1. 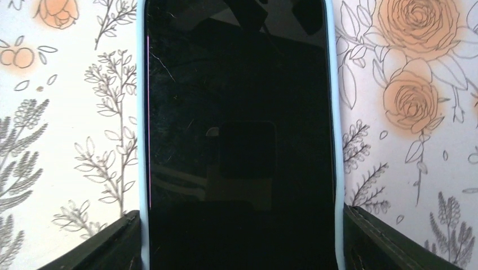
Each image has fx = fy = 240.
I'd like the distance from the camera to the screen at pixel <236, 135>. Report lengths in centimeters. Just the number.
9.5
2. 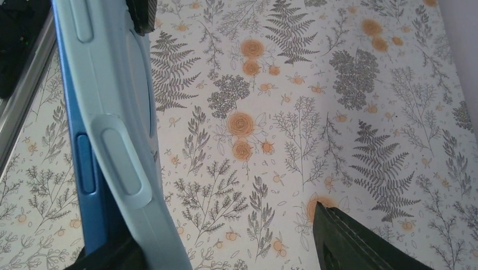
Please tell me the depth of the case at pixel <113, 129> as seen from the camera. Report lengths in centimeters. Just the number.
6.4
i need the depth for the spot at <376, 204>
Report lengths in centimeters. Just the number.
34.6
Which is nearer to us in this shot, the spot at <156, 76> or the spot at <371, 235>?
spot at <371, 235>
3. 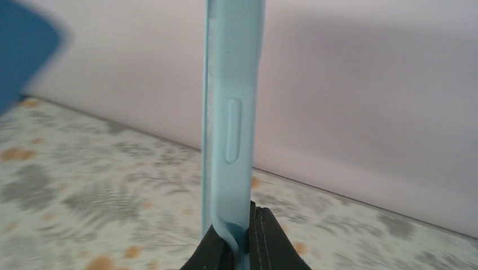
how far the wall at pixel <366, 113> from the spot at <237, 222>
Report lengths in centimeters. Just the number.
28.4
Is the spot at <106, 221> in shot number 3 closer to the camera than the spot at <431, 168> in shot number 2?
nope
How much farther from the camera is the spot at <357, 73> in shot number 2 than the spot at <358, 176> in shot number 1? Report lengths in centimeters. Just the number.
31.6
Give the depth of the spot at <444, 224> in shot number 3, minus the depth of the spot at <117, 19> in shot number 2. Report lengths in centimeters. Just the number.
33.3
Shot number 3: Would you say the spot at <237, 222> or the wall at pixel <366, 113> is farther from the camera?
wall at pixel <366, 113>
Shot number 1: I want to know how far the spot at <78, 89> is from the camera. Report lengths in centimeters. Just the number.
10.2
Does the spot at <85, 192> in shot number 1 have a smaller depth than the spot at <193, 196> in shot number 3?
yep
